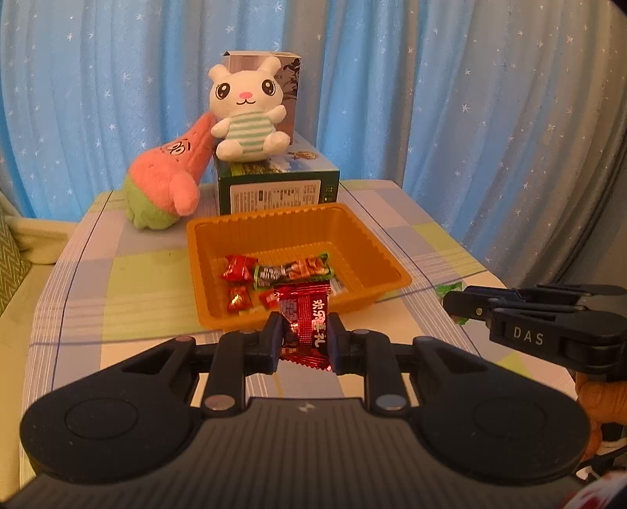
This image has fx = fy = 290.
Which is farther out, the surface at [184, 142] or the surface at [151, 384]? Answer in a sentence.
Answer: Between the surface at [184, 142] and the surface at [151, 384], the greater distance from the camera belongs to the surface at [184, 142].
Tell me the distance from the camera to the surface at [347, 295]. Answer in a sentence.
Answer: The range from the camera to the surface at [347, 295] is 33.8cm.
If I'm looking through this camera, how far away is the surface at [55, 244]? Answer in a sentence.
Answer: The z-distance from the camera to the surface at [55, 244] is 74.7cm.
